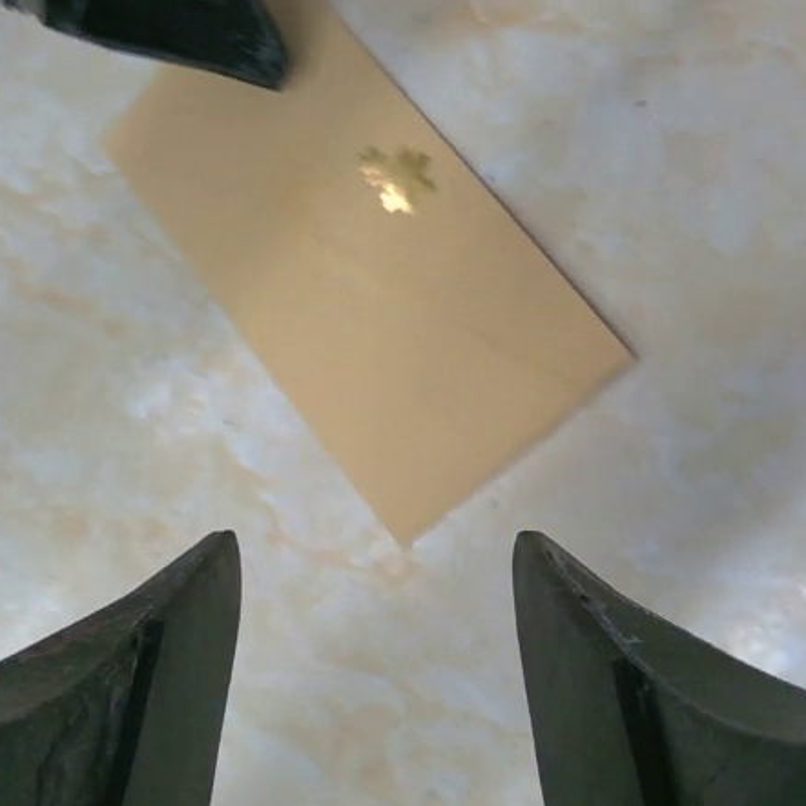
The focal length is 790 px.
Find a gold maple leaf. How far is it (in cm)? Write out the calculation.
Location: (400, 179)
Opposite edges: (365, 179), (433, 179)
Span in the image = 433 - 365 = 68 px
Real span ≈ 2.6 cm
Distance from the camera = focal length · real span / span in the image = 790 · 2.6 / 68 = 30.2 cm
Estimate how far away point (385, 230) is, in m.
0.30
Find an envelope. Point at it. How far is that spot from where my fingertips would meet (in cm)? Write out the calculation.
Where the fingertips would meet: at (377, 550), depth ≈ 14.9 cm
Envelope: at (433, 345), depth ≈ 29.2 cm
Ahead = object depth - fingertip depth = 29.2 - 14.9 = 14.3 cm
Right of the fingertips ≈ 1.7 cm
Down from the fingertips ≈ -5.6 cm
Distance = √(ahead² + right² + down²) = √(14.3² + 1.7² + (-5.6)²) = 15.5 cm
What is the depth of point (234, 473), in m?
0.33
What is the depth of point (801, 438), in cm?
25.0
